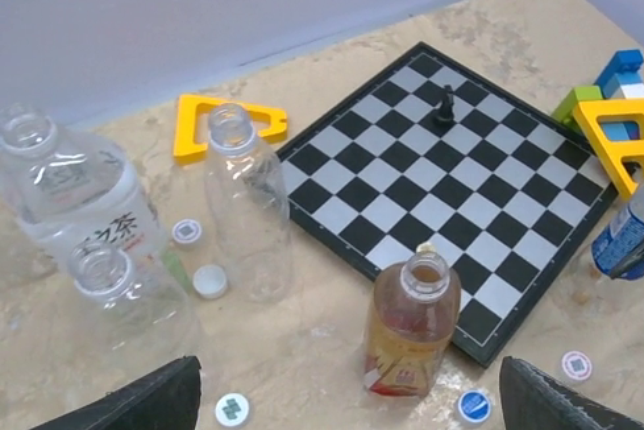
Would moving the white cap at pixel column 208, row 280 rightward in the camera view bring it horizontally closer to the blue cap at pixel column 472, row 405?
yes
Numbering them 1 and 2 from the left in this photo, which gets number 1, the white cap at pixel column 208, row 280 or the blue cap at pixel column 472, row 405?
the white cap
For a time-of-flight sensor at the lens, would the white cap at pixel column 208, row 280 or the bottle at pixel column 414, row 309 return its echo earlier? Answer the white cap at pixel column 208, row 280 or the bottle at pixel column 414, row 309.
the bottle
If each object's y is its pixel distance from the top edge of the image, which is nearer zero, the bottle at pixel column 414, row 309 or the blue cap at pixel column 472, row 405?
the bottle
